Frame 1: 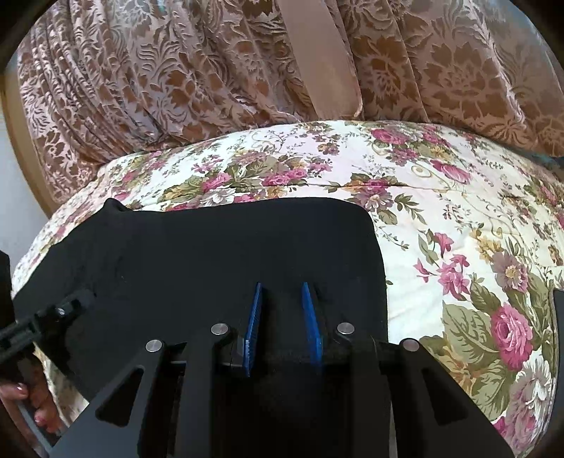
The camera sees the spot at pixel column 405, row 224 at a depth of 17 centimetres.
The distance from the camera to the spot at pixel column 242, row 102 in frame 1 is 44 centimetres.
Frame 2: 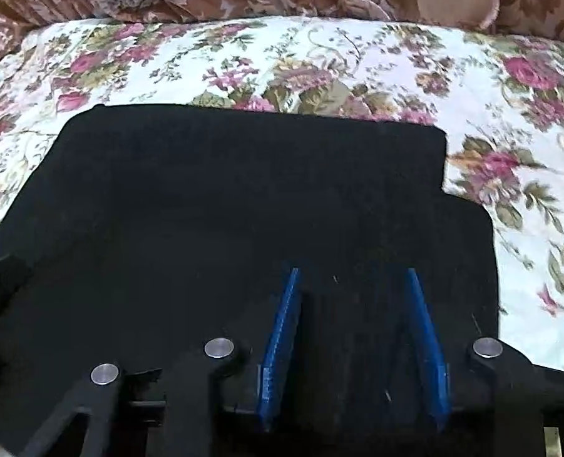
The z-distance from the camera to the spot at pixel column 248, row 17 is 52 centimetres.
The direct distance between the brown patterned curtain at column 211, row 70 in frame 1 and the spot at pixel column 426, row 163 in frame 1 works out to 45 centimetres.
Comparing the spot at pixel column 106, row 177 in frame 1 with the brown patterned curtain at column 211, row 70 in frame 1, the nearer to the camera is the brown patterned curtain at column 211, row 70 in frame 1.
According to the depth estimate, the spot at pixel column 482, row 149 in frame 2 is 26 centimetres from the camera.
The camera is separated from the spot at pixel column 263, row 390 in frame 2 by 7 centimetres.
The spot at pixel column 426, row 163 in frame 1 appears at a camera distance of 25 centimetres.
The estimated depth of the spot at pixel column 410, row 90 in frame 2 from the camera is 32 centimetres.
